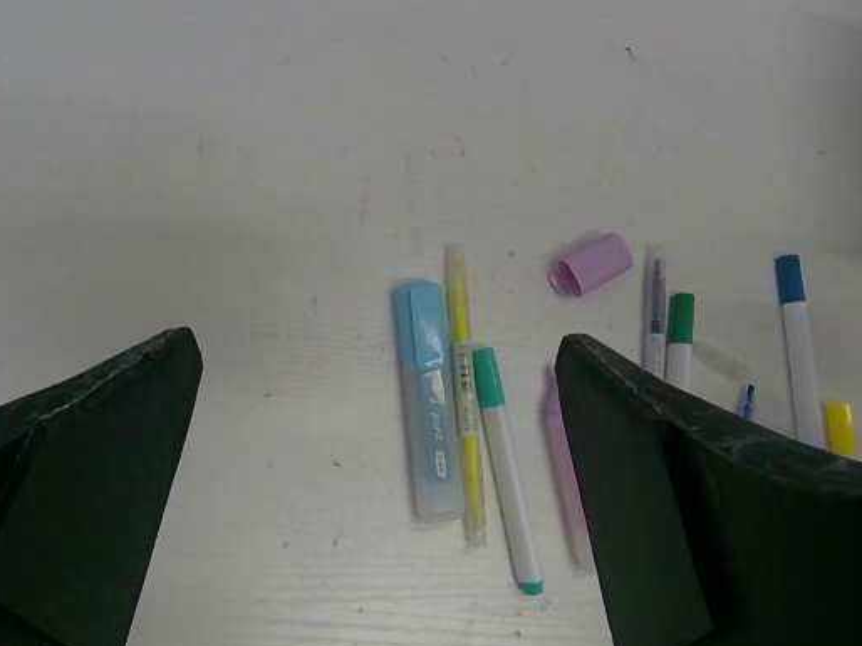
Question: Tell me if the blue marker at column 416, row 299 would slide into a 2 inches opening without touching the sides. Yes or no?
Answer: Yes.

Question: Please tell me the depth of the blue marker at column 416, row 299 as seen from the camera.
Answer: 13.2 inches.

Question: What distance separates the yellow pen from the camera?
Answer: 13.1 inches.

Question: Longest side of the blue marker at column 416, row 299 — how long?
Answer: 4.7 inches.

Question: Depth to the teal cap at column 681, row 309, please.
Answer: 14.9 inches.

